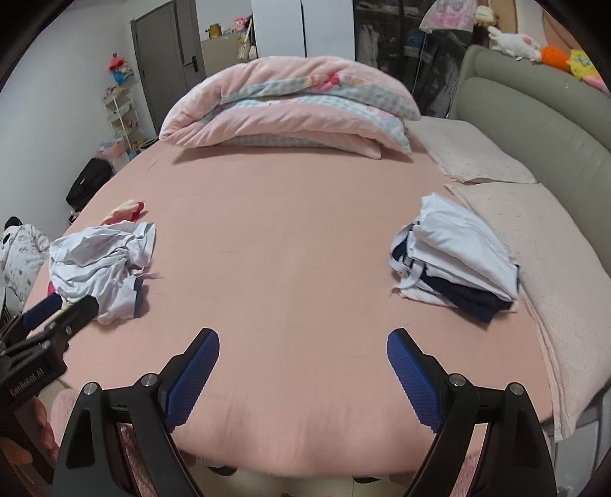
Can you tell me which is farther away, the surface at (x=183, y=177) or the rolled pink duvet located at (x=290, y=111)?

surface at (x=183, y=177)

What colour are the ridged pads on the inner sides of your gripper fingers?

The ridged pads are dark blue.

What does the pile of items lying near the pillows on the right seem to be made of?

It seems to be made of fabric.

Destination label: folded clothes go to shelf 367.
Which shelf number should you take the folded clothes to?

Shelf 367

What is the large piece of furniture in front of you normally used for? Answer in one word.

Sleeping

